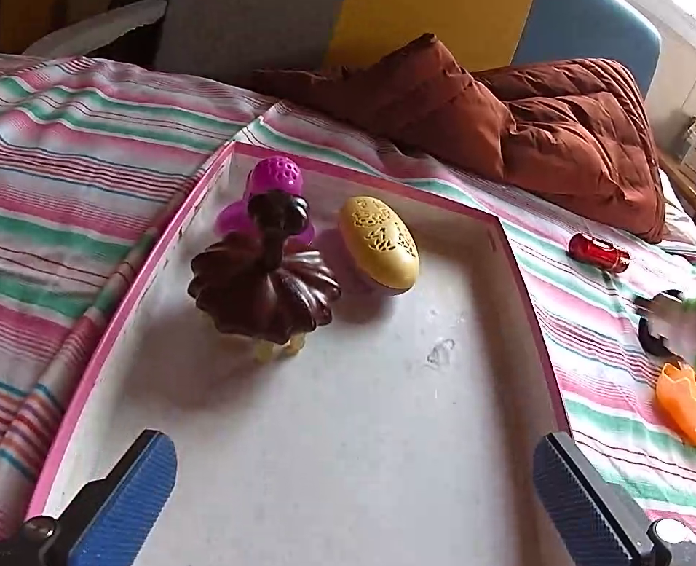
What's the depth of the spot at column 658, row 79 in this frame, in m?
roughly 1.055 m
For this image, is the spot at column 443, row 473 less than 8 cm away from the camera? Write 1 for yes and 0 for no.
0
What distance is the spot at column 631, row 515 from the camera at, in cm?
roughly 6.7 cm
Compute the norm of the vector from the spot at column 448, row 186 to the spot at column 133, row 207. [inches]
roughly 9.6 in
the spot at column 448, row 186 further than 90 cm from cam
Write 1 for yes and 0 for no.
0
